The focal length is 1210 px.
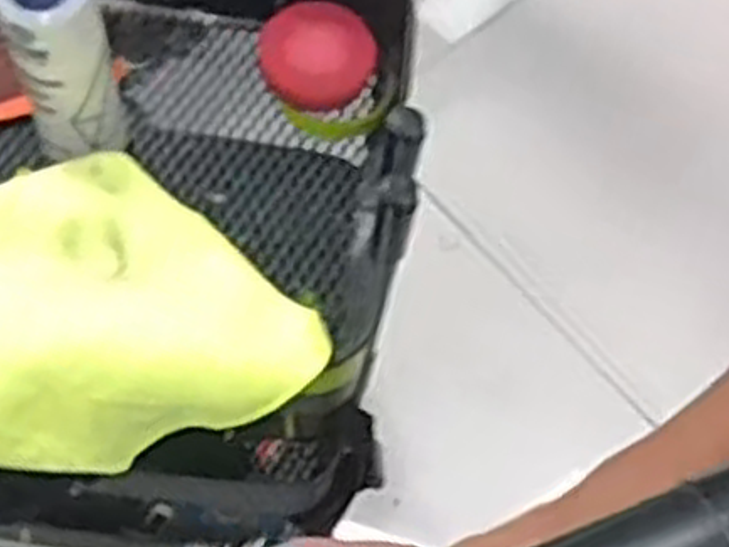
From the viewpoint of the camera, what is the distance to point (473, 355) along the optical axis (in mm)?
1600

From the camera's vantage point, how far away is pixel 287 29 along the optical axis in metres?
0.854

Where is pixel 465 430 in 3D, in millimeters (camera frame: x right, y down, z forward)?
(132, 205, 1595)

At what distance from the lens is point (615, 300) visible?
2.045 m

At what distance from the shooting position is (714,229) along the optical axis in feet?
6.649

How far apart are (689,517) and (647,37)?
5.192ft

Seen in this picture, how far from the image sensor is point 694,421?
0.426 m

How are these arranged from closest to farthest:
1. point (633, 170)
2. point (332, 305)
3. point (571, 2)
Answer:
point (332, 305)
point (571, 2)
point (633, 170)

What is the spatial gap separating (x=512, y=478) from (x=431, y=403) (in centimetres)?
14.6

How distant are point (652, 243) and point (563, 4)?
1.502 ft

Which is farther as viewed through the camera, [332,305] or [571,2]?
[571,2]

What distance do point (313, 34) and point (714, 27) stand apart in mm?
1162

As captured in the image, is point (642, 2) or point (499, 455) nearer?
point (499, 455)

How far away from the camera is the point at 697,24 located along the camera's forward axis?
183.2 centimetres

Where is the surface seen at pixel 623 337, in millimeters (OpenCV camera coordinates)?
(434, 107, 2051)

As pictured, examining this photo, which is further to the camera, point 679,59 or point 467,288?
point 679,59

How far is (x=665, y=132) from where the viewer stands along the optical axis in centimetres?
194.5

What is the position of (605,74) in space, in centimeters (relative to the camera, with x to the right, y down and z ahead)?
(36.9, -30.5, 188.0)

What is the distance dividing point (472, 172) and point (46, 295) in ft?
4.183

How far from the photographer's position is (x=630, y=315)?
2049 mm

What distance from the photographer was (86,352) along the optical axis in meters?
0.680

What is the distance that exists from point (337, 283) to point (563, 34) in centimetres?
111.6

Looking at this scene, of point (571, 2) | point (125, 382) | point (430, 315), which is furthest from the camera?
point (571, 2)
